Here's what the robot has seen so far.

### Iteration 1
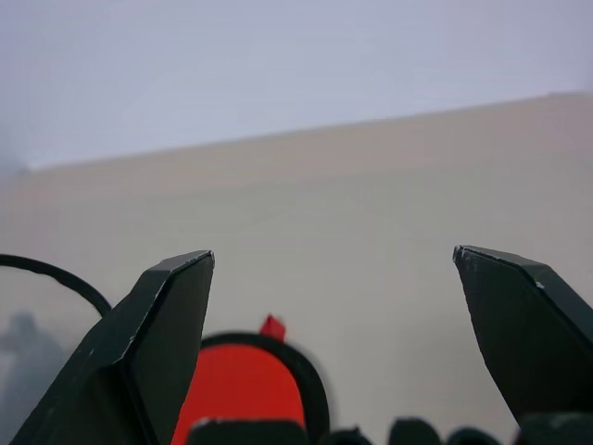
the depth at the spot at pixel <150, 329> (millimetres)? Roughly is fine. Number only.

63

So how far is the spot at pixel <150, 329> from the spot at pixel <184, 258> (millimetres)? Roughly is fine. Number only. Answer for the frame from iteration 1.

31

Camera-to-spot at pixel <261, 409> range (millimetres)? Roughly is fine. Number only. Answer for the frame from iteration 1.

247


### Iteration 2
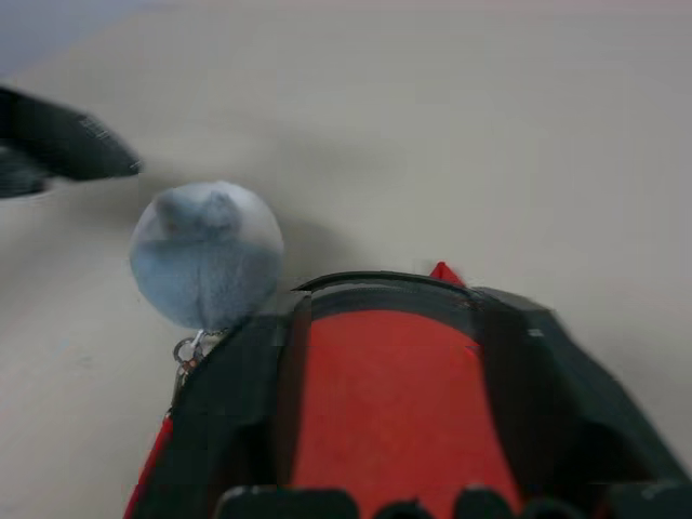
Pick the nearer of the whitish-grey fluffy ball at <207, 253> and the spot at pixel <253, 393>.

spot at pixel <253, 393>


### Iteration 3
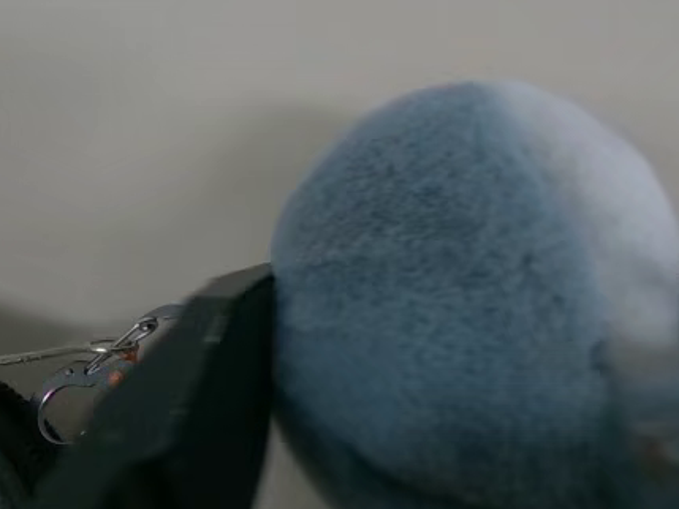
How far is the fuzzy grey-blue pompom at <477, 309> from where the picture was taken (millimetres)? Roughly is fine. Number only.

73

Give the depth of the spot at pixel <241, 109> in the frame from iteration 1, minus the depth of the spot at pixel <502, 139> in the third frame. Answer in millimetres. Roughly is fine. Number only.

552

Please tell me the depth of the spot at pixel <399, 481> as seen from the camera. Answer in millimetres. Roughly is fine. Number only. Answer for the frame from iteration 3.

79

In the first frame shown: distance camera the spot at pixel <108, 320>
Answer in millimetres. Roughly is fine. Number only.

64

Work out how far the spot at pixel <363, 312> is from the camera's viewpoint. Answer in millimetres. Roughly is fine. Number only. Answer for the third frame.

80

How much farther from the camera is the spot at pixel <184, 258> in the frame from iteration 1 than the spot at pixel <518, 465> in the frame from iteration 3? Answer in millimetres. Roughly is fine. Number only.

21

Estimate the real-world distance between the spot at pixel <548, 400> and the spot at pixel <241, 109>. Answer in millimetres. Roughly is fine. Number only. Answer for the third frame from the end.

623

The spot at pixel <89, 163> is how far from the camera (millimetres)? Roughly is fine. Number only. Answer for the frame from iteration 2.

163

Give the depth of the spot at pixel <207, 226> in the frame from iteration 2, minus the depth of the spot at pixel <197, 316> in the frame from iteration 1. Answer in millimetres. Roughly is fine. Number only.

97

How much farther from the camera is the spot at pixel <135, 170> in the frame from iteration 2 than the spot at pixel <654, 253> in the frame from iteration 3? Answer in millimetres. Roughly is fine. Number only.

88

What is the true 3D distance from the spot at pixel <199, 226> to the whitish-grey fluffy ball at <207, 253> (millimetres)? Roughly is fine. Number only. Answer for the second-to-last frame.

12

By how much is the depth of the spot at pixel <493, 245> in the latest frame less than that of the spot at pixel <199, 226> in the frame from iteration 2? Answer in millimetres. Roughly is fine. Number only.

112

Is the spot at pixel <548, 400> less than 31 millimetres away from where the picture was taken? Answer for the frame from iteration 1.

no

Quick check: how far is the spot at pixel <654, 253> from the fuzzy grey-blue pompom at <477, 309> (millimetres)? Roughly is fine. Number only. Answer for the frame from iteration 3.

27

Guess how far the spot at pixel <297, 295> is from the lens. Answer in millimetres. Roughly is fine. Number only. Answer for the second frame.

92

